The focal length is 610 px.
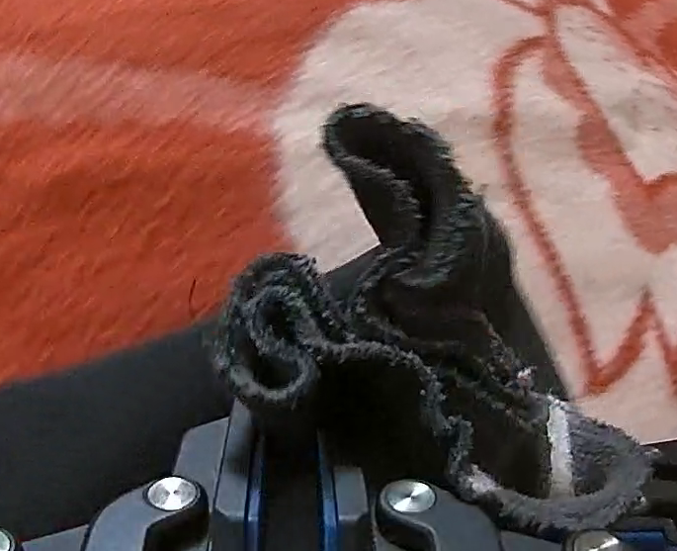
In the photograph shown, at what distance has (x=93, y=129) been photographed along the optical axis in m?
0.235

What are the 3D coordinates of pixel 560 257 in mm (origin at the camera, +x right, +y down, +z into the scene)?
(123, -8, 321)

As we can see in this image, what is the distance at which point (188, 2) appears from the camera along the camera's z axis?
0.290 metres

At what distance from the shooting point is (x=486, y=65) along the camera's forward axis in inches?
14.85

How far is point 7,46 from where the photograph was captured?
0.759 ft

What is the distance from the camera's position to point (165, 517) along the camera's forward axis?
78 mm

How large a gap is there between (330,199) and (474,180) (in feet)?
0.305

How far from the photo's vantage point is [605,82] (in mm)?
447

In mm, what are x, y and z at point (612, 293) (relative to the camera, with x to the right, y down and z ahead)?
(157, 13, 325)

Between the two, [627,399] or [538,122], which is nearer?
[627,399]

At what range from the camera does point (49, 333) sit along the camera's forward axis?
0.195m

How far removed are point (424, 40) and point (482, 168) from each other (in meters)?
0.098

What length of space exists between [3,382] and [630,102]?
48.0 cm

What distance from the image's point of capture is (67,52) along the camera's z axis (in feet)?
0.804

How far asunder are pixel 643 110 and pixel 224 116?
37.2 cm

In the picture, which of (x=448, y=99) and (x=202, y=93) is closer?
(x=202, y=93)

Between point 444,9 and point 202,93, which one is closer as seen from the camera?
point 202,93
